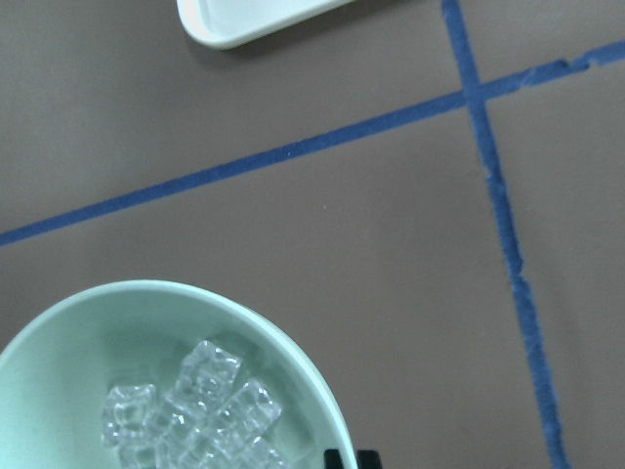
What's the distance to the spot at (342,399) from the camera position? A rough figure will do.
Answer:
The depth is 28cm.
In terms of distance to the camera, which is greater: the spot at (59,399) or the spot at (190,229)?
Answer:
The spot at (190,229) is deeper.
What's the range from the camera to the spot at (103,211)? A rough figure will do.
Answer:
About 33cm.
